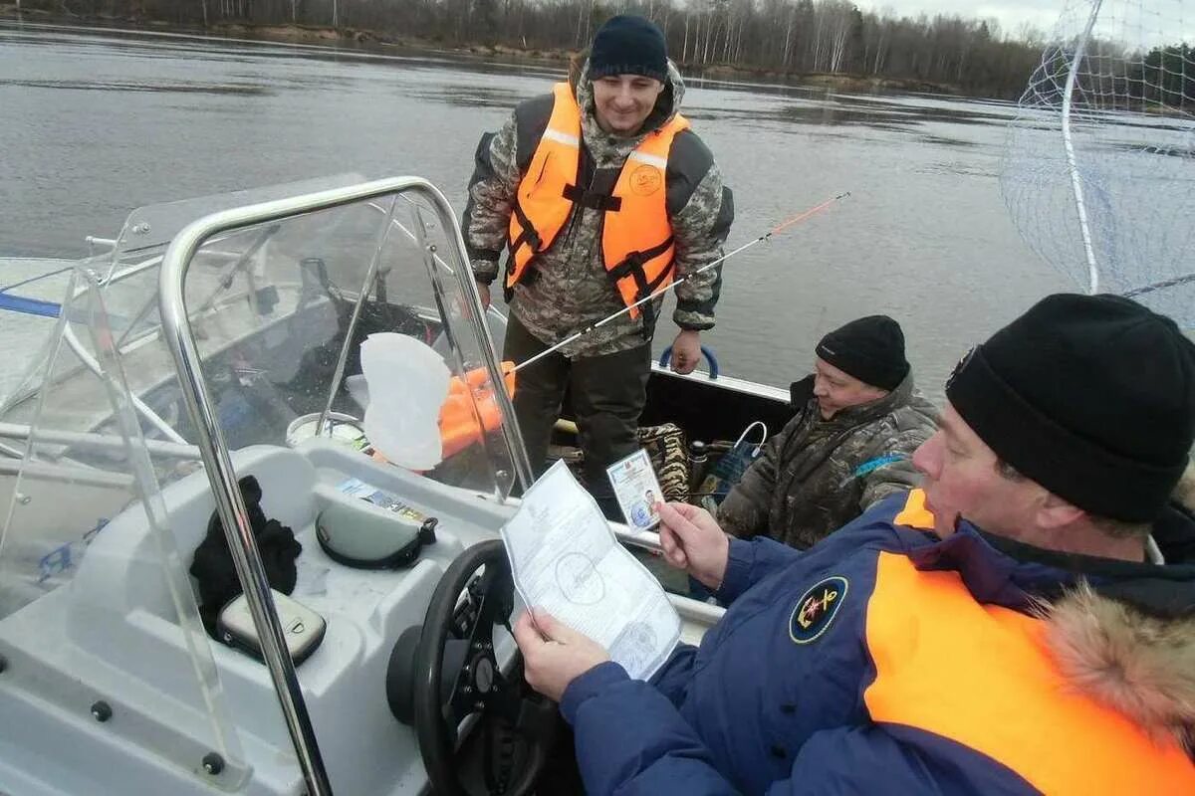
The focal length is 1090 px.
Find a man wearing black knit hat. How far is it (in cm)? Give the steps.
Pixel: (597, 240)
Endpoints: (604, 508), (619, 14)
Apparent span = √((619 − 604)² + (508 − 14)²) = 494 px
Real span ≈ 126.0 cm
Distance from the camera = focal length × real span ÷ apparent span = 1090 × 126.0 ÷ 494 = 278.0 cm
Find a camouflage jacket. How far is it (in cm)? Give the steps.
Pixel: (579, 240)
Endpoints: (468, 202), (719, 247)
Apparent span = √((719 − 468)² + (247 − 202)²) = 255 px
Real span ≈ 65.6 cm
Distance from the camera = focal length × real span ÷ apparent span = 1090 × 65.6 ÷ 255 = 280.4 cm
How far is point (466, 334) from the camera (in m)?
2.051
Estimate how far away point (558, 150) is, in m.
2.748
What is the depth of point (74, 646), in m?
1.593
